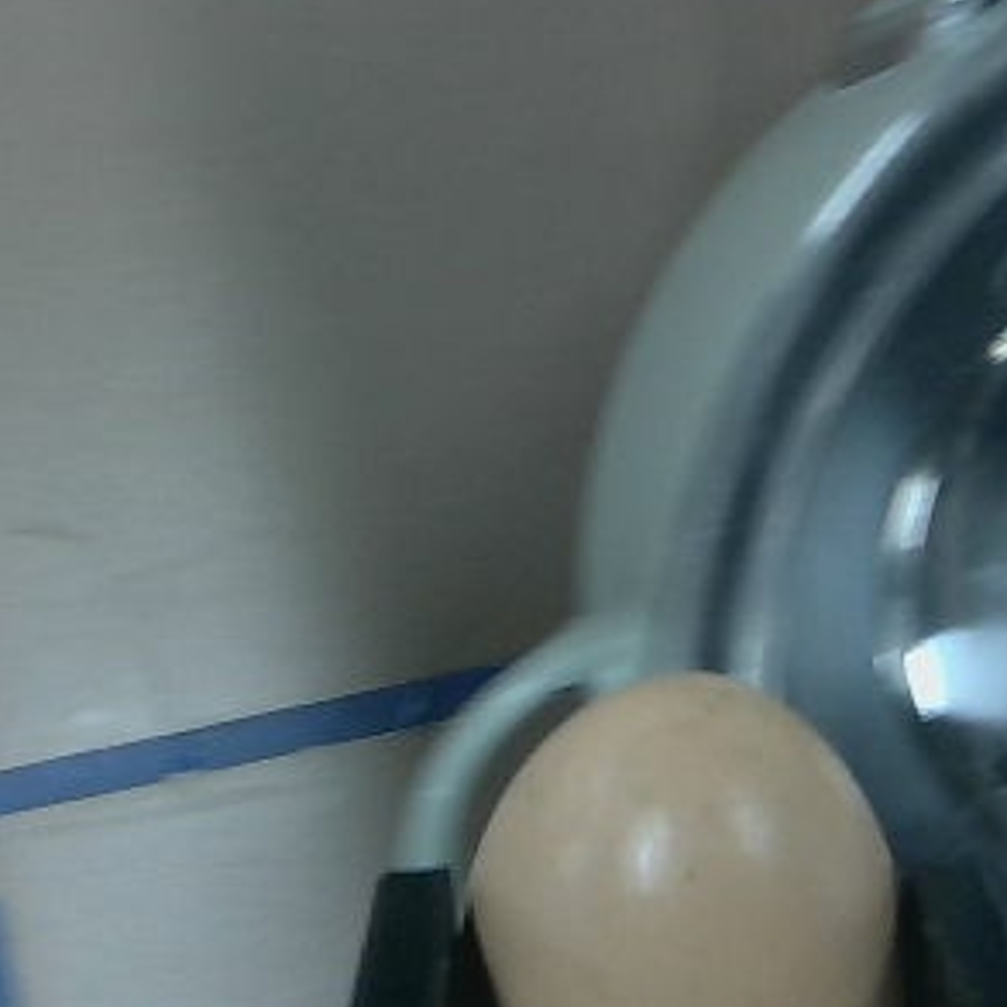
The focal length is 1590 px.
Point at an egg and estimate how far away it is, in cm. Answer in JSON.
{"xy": [685, 874], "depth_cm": 14.0}
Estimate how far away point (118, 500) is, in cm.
34.7
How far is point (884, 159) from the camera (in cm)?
21.9
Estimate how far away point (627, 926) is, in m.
0.139
